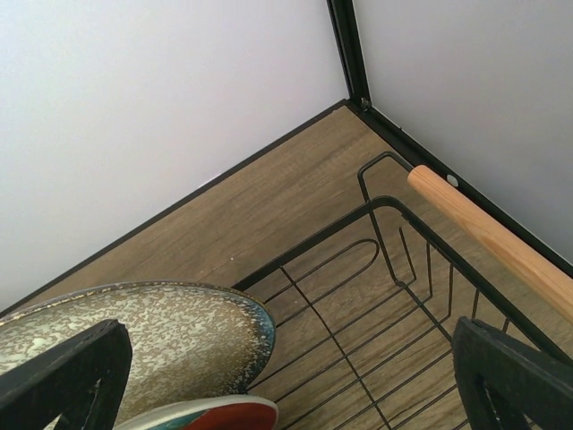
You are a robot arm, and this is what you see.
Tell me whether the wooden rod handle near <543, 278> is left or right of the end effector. right
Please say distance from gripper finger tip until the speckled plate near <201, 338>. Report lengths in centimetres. 23.7 cm
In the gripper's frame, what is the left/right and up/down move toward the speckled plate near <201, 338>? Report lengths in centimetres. left by 7.7 cm and down by 15.7 cm
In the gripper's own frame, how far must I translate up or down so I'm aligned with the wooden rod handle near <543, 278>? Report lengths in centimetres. down by 4.3 cm
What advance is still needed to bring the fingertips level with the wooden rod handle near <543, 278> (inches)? 3.6 in
